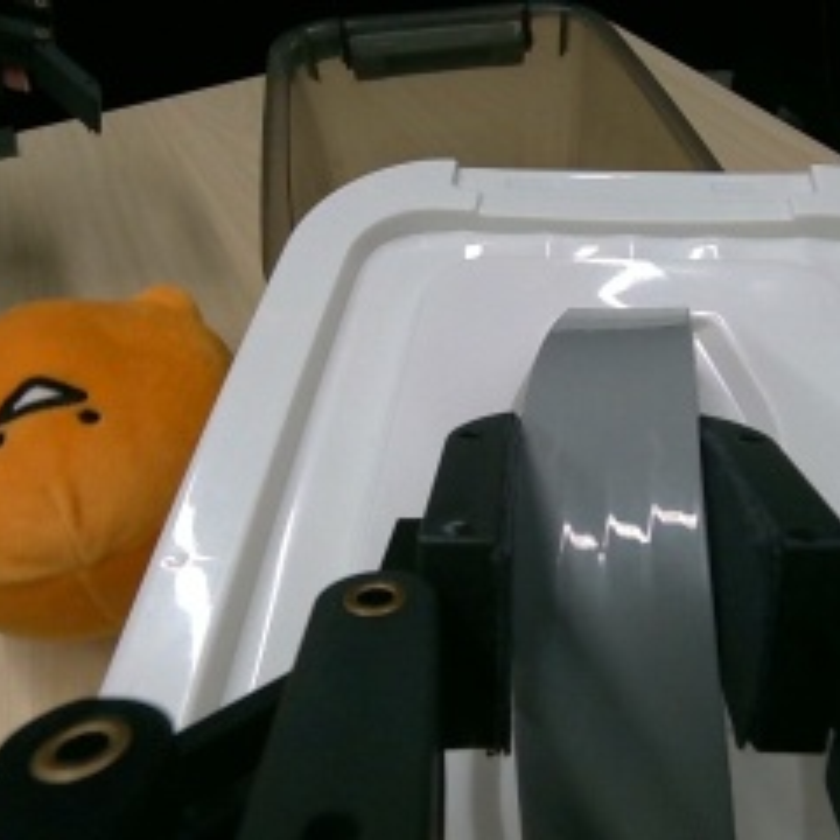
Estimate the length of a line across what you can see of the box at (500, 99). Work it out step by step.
Actual size ≈ 16.9 cm
Edge pixels: (263, 155), (642, 66)
Size in the image = √((642 − 263)² + (155 − 66)²) = 389 px
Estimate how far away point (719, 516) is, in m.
0.087
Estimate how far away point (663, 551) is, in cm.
8.3
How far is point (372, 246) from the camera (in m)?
0.187
